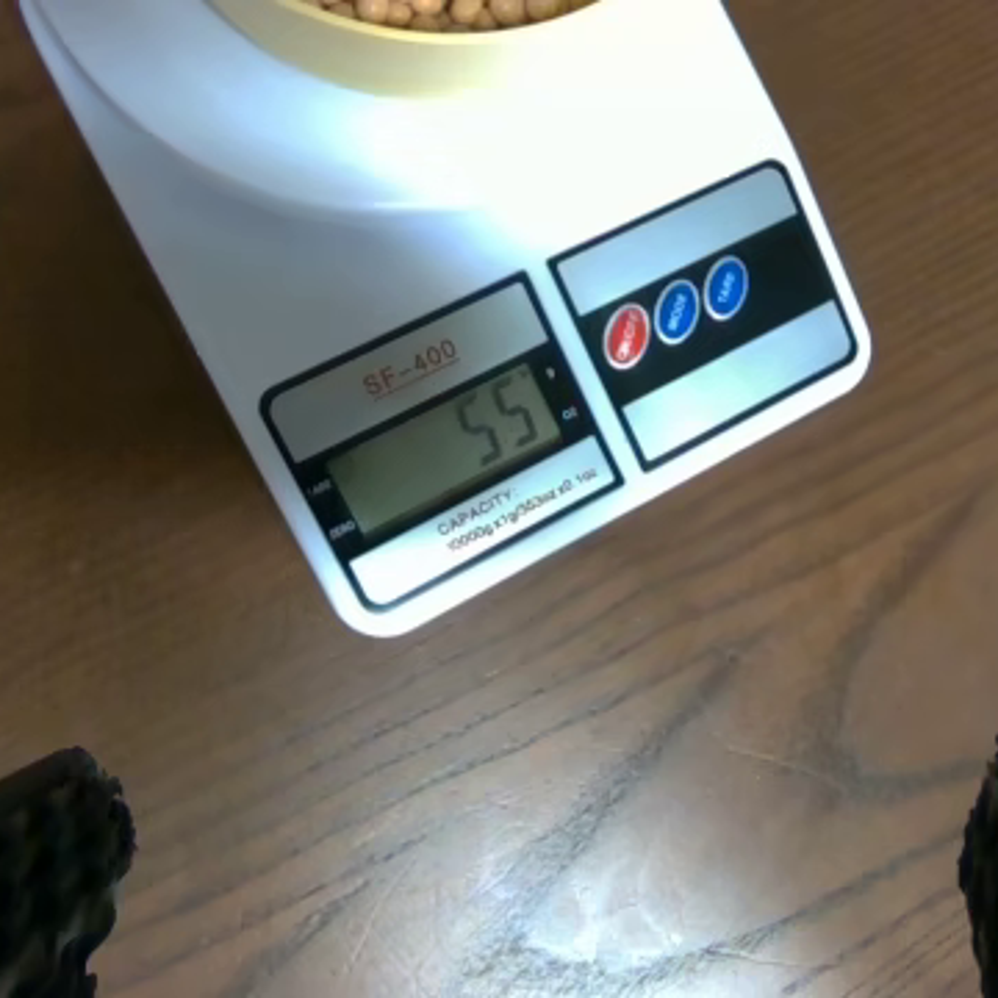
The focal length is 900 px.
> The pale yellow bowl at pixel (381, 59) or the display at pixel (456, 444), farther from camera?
I think the display.
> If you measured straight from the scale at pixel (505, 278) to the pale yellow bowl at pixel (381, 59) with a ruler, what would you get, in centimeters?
6.2 centimeters
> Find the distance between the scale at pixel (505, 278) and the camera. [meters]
Estimated at 0.208 meters.
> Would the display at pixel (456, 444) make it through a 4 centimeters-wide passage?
Yes
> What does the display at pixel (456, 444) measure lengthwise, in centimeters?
around 5.1 centimeters
